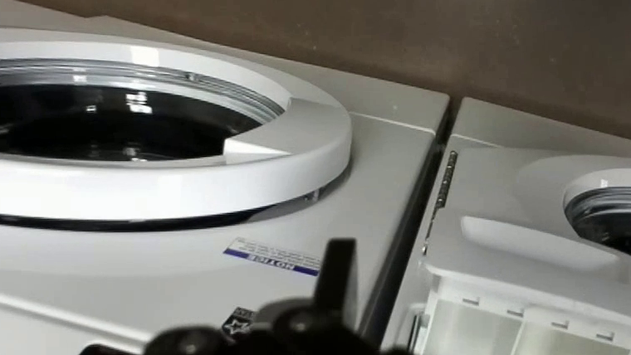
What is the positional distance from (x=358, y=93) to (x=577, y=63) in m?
0.405

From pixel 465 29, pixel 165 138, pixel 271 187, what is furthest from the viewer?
pixel 465 29

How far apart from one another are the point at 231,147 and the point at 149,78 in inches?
13.78

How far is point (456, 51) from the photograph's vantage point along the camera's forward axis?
1.106 m

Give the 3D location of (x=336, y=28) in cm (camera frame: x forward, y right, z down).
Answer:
(116.5, 4.2, -28.2)

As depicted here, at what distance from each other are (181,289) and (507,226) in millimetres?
227

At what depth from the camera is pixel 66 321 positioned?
388 mm

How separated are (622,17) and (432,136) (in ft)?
1.475

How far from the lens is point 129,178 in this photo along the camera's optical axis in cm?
50.3

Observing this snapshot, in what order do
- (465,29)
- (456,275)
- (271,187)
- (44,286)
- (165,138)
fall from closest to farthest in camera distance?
(456,275)
(44,286)
(271,187)
(165,138)
(465,29)

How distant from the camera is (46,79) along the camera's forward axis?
850 mm

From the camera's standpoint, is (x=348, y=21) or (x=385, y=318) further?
(x=348, y=21)

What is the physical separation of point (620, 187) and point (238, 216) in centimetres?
46.4

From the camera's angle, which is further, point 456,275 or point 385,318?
point 385,318

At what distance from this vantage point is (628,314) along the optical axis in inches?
12.49

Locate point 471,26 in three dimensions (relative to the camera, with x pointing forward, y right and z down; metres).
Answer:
(1.086, 0.283, -0.274)

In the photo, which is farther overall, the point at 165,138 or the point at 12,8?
the point at 12,8

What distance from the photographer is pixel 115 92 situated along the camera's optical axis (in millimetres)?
864

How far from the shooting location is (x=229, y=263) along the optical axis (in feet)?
1.553

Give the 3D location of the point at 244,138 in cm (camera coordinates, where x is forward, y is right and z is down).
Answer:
(58.9, -6.5, -3.6)

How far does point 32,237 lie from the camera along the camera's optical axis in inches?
18.83

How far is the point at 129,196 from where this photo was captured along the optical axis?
502 mm

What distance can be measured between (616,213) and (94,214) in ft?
1.860
